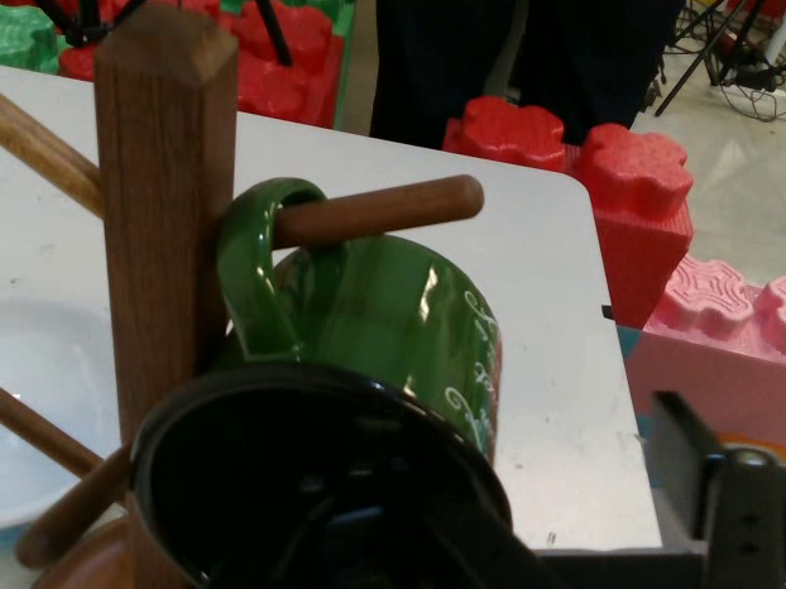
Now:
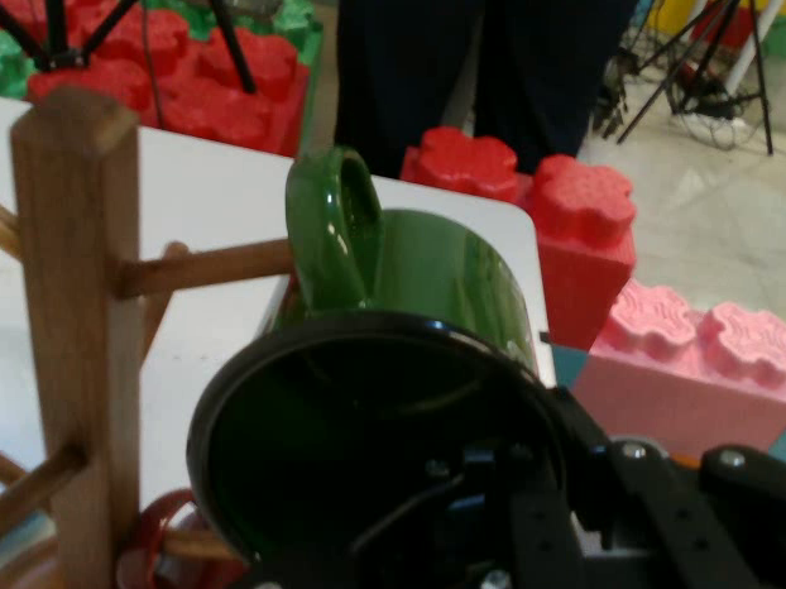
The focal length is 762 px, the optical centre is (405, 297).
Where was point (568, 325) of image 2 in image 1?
[620, 301]
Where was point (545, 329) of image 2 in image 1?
[607, 302]
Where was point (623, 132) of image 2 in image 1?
[661, 103]
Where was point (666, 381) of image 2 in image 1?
[724, 359]
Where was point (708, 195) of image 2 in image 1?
[750, 167]
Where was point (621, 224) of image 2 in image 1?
[676, 193]
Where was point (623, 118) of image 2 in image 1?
[661, 89]
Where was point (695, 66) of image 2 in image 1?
[734, 36]
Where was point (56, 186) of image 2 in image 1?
[148, 120]
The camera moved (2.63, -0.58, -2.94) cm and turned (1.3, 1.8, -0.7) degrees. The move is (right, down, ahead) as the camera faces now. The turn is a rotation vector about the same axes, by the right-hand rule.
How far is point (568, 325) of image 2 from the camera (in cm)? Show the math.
In image 1: (620, 301)
Lens distortion: small
Without the rotation = (620, 301) rotated by (-1.3, -1.8, 0.7) degrees = (594, 321)
Shift in x = 594 - 568 = 26 px
Pixels from centre = 594 - 405 = 189 px
Depth = (focal length * move right - pixels from centre * move ahead) / shift = (762 * 2.63 - 189 * (-2.94)) / 26 = (2004.06 - (-555.66)) / 26 = 2559.72 / 26 = 98.5 cm
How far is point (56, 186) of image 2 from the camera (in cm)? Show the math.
In image 1: (148, 120)
Lens distortion: small
Without the rotation = (148, 120) rotated by (-1.3, -1.8, 0.7) degrees = (125, 133)
Shift in x = 125 - 56 = 69 px
Pixels from centre = 125 - 405 = -280 px
Depth = (focal length * move right - pixels from centre * move ahead) / shift = (762 * 2.63 - (-280) * (-2.94)) / 69 = (2004.06 - 823.2) / 69 = 1180.86 / 69 = 17.1 cm
